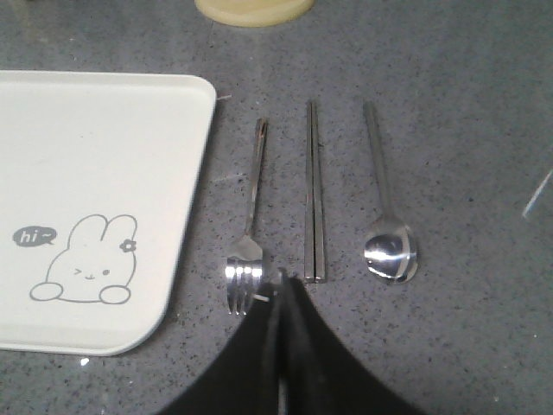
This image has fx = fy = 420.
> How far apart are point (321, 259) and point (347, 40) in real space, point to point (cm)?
27.5 centimetres
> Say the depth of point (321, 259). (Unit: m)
0.295 metres
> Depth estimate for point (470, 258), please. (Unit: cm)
29.4 centimetres
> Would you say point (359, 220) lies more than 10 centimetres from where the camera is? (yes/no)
yes
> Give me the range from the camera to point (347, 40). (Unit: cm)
46.3 centimetres
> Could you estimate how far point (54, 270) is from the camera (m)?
0.295 metres
